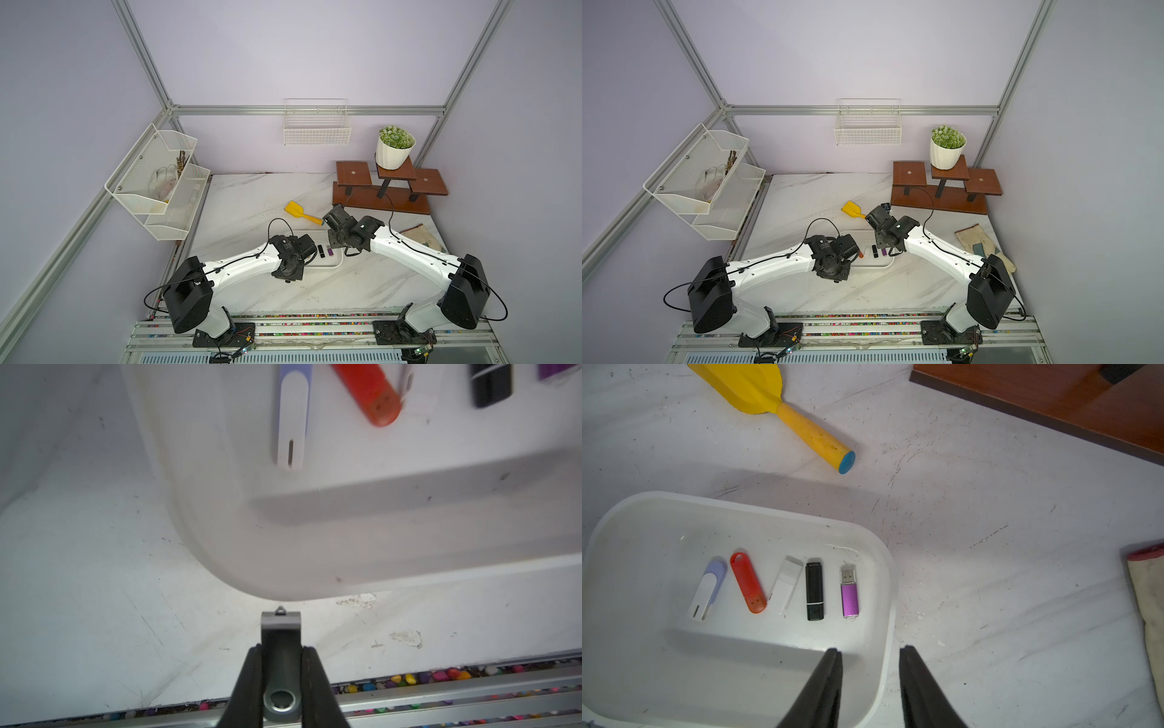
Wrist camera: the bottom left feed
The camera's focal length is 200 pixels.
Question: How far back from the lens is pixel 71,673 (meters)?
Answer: 0.193 m

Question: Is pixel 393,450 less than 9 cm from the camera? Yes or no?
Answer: no

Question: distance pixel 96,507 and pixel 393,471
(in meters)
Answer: 0.209 m

